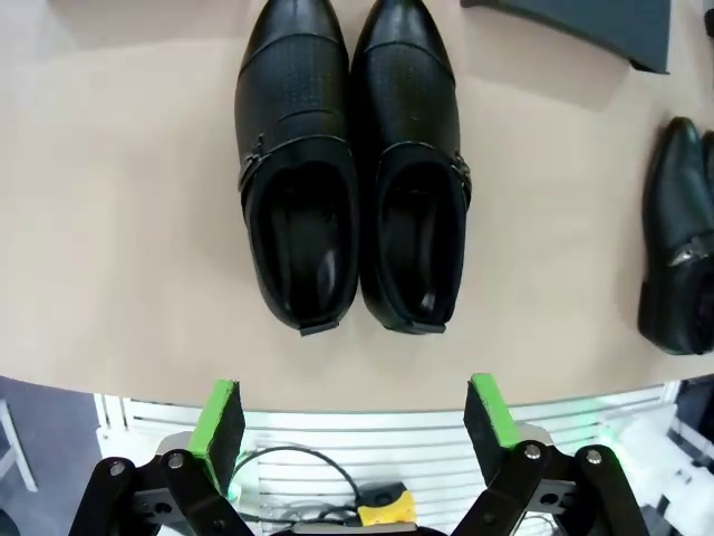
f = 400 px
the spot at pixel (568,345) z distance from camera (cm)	39.1
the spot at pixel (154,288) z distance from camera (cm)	31.5
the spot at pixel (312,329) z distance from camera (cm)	25.5
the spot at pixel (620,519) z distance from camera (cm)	6.6
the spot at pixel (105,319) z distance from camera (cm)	31.2
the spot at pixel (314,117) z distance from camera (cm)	23.2
